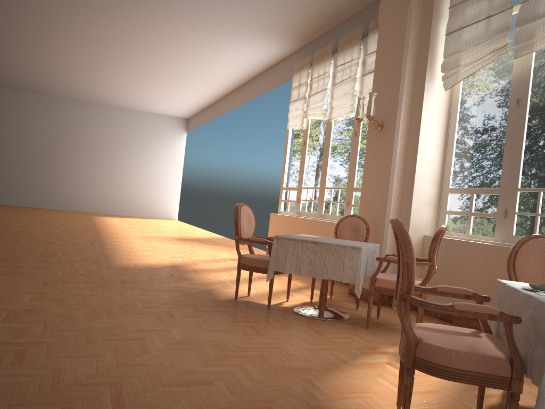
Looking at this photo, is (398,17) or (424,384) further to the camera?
(398,17)

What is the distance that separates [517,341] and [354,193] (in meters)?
4.66

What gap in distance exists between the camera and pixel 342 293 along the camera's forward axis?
18.3ft

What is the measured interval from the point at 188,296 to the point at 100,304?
904 mm

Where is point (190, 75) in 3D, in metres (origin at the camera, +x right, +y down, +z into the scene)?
(-2.07, -3.40, 11.96)

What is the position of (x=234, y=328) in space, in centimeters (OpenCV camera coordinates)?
(-28, 87, 348)

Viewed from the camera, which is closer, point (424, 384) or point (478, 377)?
point (478, 377)

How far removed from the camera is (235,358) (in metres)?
2.82

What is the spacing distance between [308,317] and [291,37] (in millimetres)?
6007

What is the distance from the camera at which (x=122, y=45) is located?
33.0 ft

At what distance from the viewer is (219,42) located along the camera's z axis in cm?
923

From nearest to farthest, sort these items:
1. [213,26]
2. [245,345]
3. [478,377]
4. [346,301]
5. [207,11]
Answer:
1. [478,377]
2. [245,345]
3. [346,301]
4. [207,11]
5. [213,26]

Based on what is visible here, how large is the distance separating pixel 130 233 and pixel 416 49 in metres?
7.51

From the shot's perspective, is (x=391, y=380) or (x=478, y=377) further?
(x=391, y=380)

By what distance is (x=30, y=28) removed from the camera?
959 centimetres

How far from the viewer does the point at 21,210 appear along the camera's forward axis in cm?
1428

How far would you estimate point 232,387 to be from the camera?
237cm

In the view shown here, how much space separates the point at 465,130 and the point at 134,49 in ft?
25.7

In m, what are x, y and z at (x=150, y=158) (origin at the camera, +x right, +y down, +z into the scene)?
(-4.68, -1.96, 18.07)

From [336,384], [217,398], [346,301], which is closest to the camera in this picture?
[217,398]

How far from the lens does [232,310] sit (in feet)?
13.3

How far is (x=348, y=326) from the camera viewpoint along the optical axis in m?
3.92

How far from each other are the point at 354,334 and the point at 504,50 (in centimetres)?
279
